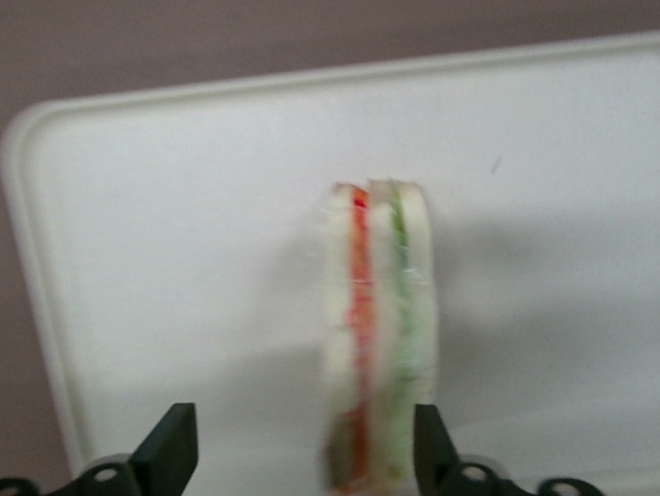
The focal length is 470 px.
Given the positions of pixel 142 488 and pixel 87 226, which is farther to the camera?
pixel 87 226

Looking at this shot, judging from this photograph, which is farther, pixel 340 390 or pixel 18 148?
pixel 18 148

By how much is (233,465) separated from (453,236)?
18.3 cm

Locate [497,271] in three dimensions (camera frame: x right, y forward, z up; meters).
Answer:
(0.091, 0.250, -0.013)

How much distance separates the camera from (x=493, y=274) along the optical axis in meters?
0.251

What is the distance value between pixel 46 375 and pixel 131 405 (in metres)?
0.052

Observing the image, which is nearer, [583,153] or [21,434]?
[583,153]

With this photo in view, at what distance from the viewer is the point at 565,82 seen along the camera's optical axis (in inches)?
9.29

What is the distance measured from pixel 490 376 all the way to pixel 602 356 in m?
0.064

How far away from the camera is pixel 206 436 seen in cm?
27.0

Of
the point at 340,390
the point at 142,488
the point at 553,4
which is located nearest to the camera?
the point at 142,488

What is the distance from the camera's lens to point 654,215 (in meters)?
0.243

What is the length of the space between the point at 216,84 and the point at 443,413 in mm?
216

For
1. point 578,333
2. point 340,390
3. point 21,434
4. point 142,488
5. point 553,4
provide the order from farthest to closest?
point 21,434 > point 578,333 > point 553,4 > point 340,390 > point 142,488

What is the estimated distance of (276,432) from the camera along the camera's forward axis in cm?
26.8

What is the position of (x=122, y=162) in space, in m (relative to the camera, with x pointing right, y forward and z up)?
(-0.108, 0.249, 0.044)

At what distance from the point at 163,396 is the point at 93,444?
54mm

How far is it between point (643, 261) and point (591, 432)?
102 millimetres

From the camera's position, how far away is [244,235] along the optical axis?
0.827 ft

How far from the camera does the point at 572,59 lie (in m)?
0.234

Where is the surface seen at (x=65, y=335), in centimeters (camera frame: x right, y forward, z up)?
(-14.8, 26.4, -4.9)

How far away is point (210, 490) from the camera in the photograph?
275 millimetres

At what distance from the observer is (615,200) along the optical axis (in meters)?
0.243
